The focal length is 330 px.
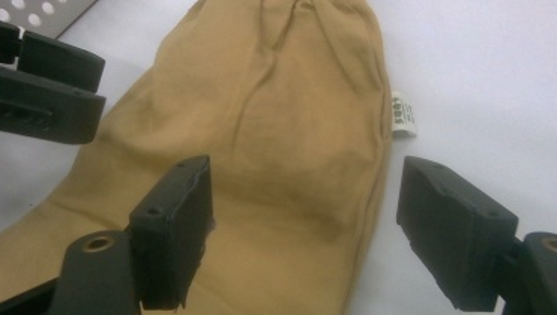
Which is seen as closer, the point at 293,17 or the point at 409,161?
the point at 409,161

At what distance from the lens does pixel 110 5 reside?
11.38 inches

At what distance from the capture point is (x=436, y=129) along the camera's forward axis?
0.18 meters

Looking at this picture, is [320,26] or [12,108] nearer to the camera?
[12,108]

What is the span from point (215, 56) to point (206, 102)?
25 millimetres

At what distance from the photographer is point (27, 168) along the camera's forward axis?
0.21 m

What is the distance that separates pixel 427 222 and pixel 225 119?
96 millimetres

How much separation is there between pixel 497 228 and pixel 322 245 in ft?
0.29

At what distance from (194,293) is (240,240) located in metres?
0.03

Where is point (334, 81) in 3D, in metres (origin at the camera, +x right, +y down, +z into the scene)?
(0.028, -0.039, 0.166)

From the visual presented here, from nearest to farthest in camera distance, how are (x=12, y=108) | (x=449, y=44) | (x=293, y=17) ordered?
(x=12, y=108) < (x=293, y=17) < (x=449, y=44)

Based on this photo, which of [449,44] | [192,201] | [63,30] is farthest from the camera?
[63,30]

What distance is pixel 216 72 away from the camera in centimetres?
15.7

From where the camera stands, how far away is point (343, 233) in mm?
147

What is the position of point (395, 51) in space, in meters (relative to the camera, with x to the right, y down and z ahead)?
(0.075, -0.068, 0.210)

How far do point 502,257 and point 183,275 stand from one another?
2.66 inches

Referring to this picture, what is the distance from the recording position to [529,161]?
0.531ft

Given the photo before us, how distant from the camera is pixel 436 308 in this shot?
13.7 centimetres

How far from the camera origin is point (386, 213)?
0.526 ft

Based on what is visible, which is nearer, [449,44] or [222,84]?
[222,84]

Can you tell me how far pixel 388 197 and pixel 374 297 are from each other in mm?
48

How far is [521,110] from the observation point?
0.18 m

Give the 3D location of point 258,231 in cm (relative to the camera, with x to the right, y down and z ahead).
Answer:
(-0.9, 3.4, 14.8)
